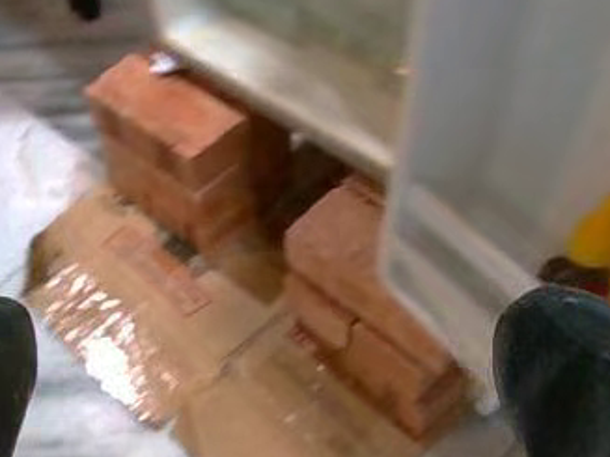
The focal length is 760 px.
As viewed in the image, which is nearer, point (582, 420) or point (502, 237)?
point (582, 420)

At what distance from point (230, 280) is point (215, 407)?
0.177 m

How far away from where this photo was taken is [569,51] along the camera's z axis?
0.437m

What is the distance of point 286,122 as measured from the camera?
82.4 centimetres

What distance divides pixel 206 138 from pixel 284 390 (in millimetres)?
298

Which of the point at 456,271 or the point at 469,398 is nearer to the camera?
the point at 456,271

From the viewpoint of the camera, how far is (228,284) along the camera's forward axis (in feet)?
3.110

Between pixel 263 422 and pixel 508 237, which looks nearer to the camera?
pixel 508 237

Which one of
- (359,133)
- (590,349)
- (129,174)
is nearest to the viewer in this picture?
(590,349)

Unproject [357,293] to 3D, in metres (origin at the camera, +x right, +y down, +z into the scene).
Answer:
(0.049, 0.065, 0.752)

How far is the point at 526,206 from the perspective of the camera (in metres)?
0.521

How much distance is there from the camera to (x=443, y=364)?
73.0 centimetres

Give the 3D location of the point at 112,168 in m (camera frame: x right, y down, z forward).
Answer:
(-0.261, -0.080, 1.009)

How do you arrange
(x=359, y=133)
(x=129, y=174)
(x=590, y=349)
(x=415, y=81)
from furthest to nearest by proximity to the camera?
(x=129, y=174)
(x=359, y=133)
(x=415, y=81)
(x=590, y=349)

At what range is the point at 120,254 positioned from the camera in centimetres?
97.8

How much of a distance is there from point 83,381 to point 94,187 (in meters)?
0.311

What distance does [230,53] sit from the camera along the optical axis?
876 mm

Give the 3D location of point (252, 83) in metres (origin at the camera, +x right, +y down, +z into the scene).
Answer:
(-0.060, -0.159, 0.842)

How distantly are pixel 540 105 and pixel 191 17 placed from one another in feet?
1.772

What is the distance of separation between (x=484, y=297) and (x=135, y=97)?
53.3cm

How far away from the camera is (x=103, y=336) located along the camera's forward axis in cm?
90.2

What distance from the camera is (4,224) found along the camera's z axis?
1020mm

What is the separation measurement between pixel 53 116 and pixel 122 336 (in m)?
0.434
